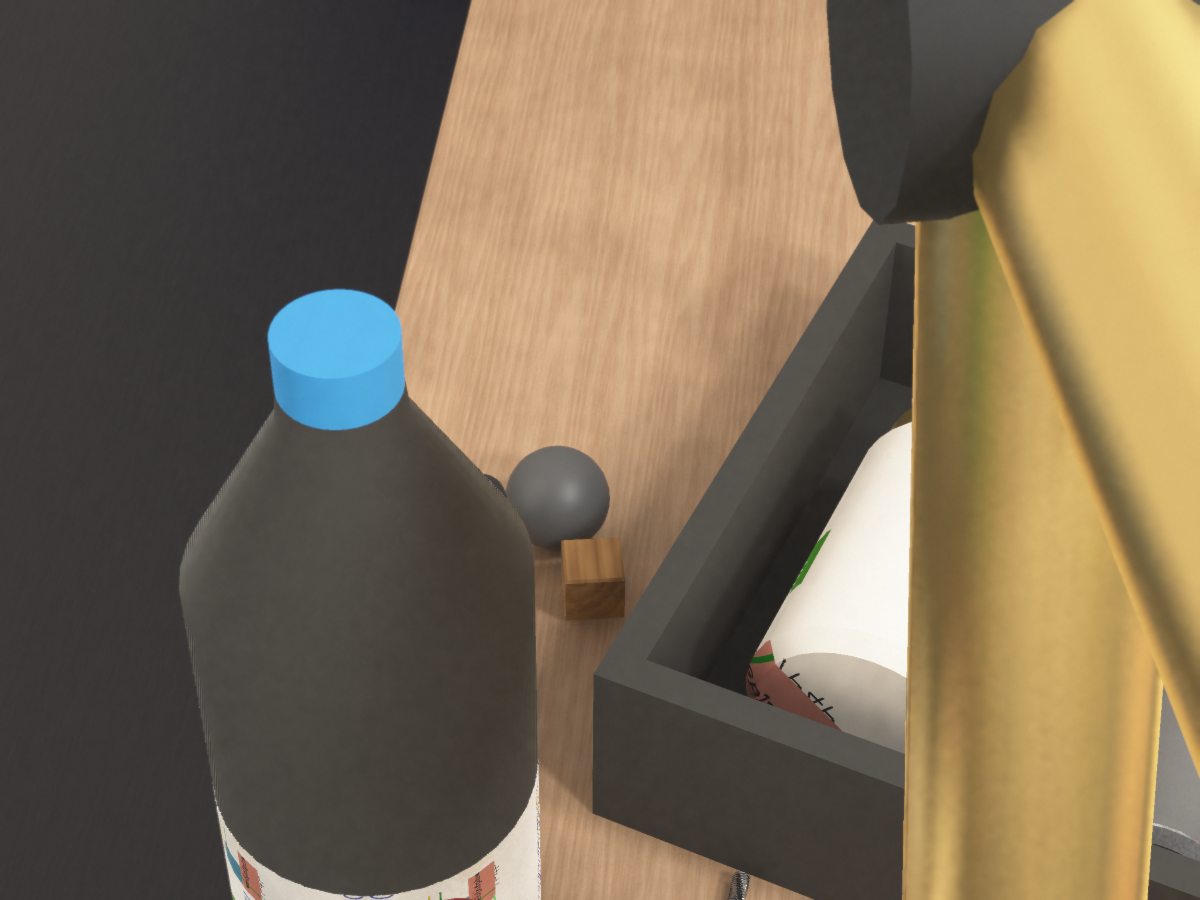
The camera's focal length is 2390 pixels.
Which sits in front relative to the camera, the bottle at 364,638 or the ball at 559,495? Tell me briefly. the bottle
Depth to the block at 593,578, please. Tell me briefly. It's roughly 876 millimeters from the lens.
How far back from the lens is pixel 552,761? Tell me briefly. I'd say 844 millimeters.
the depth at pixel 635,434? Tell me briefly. I'd estimate 961 millimeters.
